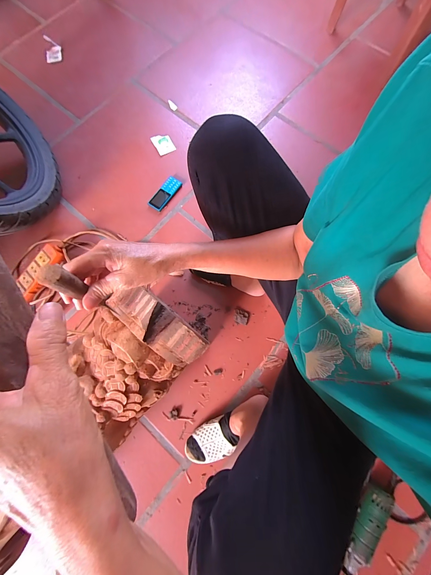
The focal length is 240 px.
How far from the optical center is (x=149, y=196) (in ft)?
2.60

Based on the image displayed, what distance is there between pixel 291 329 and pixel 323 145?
0.76 m

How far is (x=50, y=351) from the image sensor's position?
0.497 ft

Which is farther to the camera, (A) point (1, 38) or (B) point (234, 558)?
(A) point (1, 38)

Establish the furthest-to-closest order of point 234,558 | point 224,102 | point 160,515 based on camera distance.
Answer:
point 224,102, point 160,515, point 234,558

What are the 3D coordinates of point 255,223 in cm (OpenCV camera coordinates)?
(6.2, -9.9, 36.7)

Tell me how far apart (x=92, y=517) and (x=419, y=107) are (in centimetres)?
31.9

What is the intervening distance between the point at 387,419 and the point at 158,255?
27.1 cm

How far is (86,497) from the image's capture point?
0.12 metres

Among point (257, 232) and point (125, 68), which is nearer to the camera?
point (257, 232)

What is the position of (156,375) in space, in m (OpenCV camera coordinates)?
(-0.107, 0.160, 0.431)

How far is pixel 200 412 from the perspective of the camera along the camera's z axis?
0.63 metres

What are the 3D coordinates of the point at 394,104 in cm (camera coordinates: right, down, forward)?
(12.9, -13.2, 17.1)

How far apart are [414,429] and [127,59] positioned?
4.398 ft

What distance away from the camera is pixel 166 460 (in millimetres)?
644

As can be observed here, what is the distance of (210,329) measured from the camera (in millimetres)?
680

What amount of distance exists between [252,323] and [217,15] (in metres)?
1.37

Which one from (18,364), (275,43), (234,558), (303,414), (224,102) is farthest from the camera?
(275,43)

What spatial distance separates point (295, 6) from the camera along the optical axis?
1043mm

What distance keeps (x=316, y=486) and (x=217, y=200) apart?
412mm

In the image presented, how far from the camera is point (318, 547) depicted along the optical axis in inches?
9.95

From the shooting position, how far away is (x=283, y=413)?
395 mm

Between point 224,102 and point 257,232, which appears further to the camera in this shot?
point 224,102
